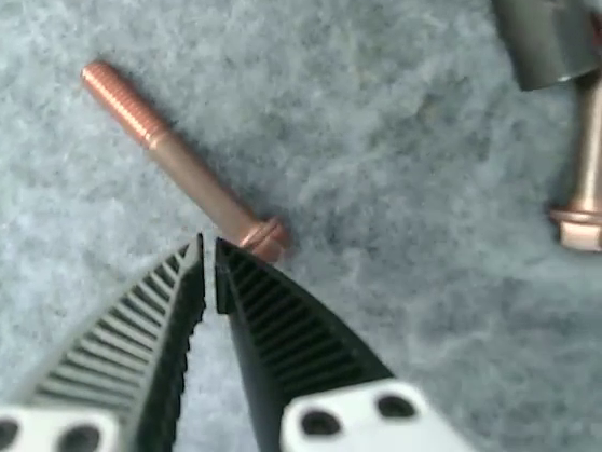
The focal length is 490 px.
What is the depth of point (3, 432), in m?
0.071
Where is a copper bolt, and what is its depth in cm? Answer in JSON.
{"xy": [181, 161], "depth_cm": 15.1}
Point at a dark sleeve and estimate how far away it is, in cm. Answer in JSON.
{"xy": [543, 10], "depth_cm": 12.4}
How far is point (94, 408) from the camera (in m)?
0.078
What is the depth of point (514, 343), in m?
0.144
